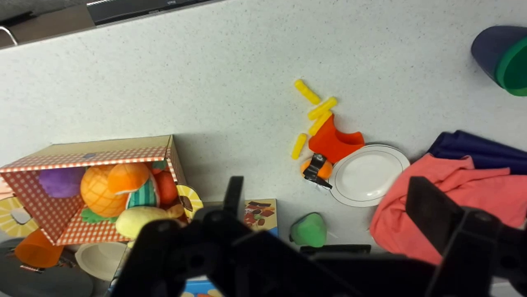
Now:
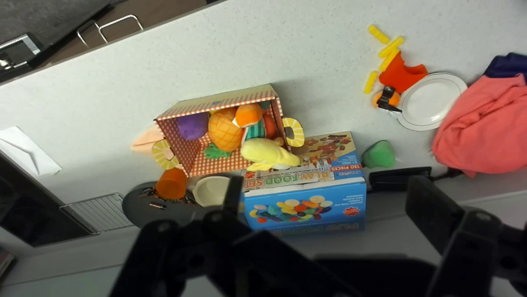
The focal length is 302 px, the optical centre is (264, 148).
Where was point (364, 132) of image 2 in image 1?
[292, 201]
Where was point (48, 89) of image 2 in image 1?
out of view
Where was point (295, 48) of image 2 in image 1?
[204, 96]
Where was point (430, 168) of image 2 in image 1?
[369, 246]
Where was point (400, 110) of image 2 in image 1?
[330, 185]
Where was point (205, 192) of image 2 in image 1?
[96, 256]
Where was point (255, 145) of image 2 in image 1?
[135, 217]
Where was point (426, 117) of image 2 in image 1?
[363, 192]
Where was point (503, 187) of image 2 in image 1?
hidden
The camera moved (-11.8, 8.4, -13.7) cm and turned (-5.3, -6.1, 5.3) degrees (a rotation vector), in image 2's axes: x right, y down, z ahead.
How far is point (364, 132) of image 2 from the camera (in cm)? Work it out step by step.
In image 1: (292, 201)
Lens distortion: small
With the camera's turn undone = (292, 201) rotated by (5.3, 6.1, -5.3) degrees = (328, 169)
Shift in y = 169 - 132 = 37 px
Pixels from centre = 169 - 148 = 21 px
Depth = (focal length × move down - pixels from centre × move ahead) / shift = (302 × 8.4 - 21 × (-13.7)) / 37 = (2536.8 - (-287.7)) / 37 = 2824.5 / 37 = 76.3 cm
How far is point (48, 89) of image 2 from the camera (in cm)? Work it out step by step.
In image 1: out of view, so can't triangulate
Depth by eye ≈ 69.8 cm
